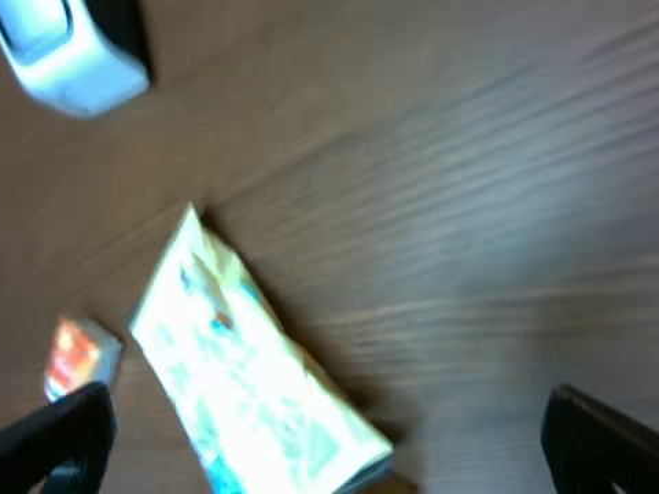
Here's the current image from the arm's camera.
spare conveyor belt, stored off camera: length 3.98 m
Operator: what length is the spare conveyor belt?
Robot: The spare conveyor belt is 3.98 m long.
Operator: What's the depth of the spot at pixel <69, 50> in this frame? I need it in inches.
Robot: 12.8 inches
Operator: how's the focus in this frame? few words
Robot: Blurry, soft focus throughout
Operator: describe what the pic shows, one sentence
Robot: A blurry wrist-camera view of a dark wood-grain surface with a pale packet with blue-green markings, a small orange-red and grey item, a light blue-grey object in the top left corner, and black gripper fingers at the bottom corners.
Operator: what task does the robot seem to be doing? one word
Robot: Picking
Operator: Distance from camera to pixel <457, 360>: does it exceed 25 inches?
Robot: no
Operator: How far is pixel <26, 273> from me, looking through this camera? I need it in inches.
Robot: 17.8 inches
